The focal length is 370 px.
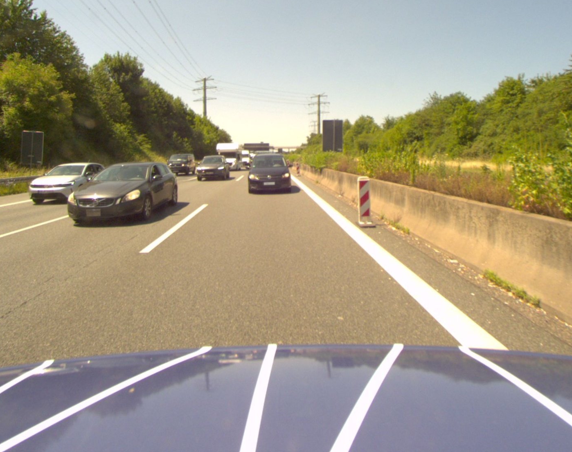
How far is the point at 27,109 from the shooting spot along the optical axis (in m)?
23.4

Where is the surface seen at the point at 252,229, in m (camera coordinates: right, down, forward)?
(-0.79, 0.04, 8.55)

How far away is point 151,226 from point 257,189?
6.00 m

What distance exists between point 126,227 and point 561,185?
8583 millimetres

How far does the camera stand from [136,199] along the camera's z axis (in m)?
8.78

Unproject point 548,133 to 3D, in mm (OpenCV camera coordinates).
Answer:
(23857, -8506, 33841)

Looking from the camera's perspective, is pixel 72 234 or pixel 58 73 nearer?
pixel 72 234

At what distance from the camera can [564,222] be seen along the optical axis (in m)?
3.68

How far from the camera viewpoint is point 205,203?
13.2 m

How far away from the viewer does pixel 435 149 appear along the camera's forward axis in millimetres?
55002

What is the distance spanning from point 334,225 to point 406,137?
225ft

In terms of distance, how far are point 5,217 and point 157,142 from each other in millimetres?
52737

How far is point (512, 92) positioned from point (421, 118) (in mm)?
20819

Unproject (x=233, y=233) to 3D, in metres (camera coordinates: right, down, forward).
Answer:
(-1.15, 0.13, 8.13)

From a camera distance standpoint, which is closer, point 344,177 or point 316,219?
point 316,219

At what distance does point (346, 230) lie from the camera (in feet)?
26.7

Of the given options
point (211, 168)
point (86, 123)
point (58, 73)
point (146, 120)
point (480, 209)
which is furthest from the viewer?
point (146, 120)

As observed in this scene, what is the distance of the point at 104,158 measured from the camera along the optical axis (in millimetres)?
37144

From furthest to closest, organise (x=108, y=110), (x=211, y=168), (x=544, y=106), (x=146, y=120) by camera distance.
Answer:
(x=146, y=120), (x=108, y=110), (x=544, y=106), (x=211, y=168)

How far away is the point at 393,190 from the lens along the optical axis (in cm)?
840

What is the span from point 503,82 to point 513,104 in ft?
11.6

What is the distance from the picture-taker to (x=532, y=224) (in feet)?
13.7

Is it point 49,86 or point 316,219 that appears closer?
point 316,219
